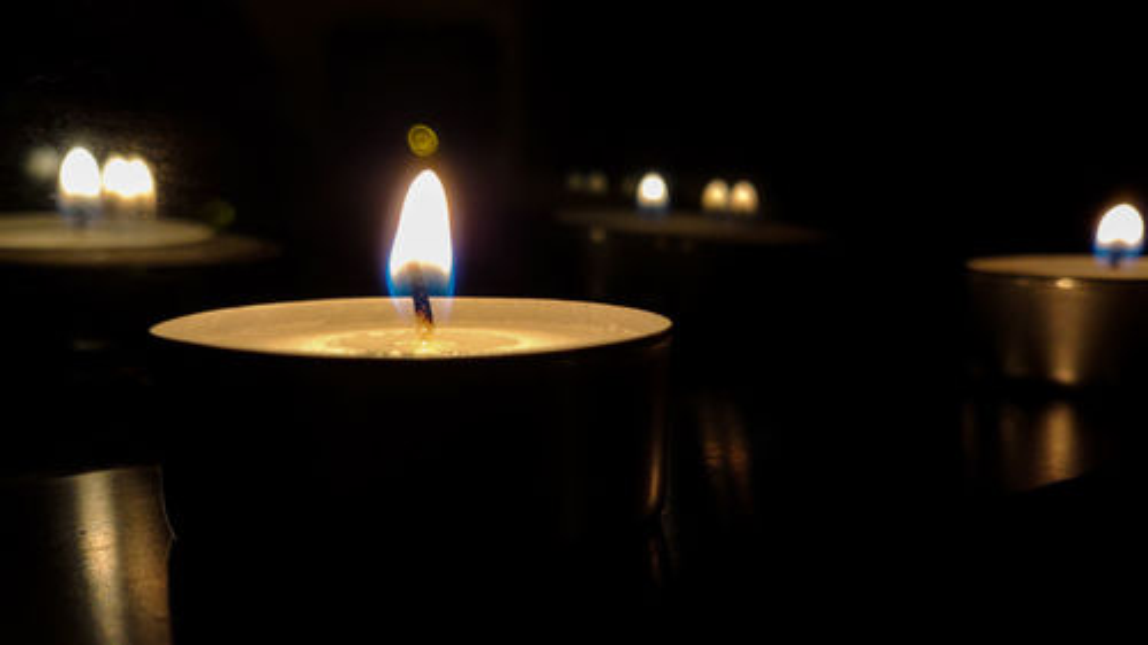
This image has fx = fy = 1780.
The candle at (441, 412) is at a depth of 113 mm.
The distance between the lens and the white wax at (405, 336) is 140 mm.
From the camera's viewpoint, the closer of the point at (802, 554) and the point at (95, 350) is the point at (802, 554).
The image puts the point at (72, 391) at a depth of 168 mm.
Seen from the camera, the point at (3, 338) lies at a depth of 161 mm.
